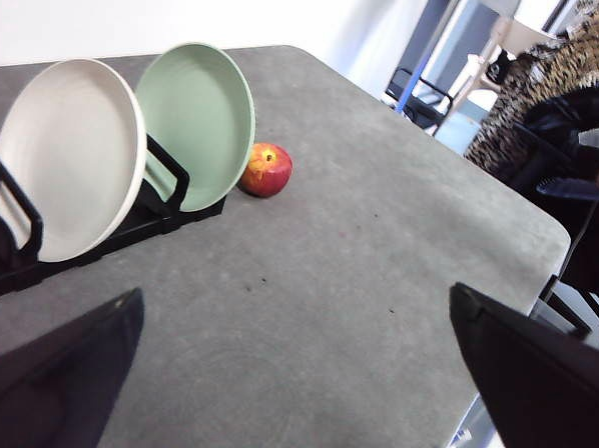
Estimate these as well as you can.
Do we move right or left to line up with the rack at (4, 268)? Left.
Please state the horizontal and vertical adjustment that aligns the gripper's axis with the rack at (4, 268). Left by 27.3cm, then down by 13.0cm.
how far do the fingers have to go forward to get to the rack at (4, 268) 26.4cm.
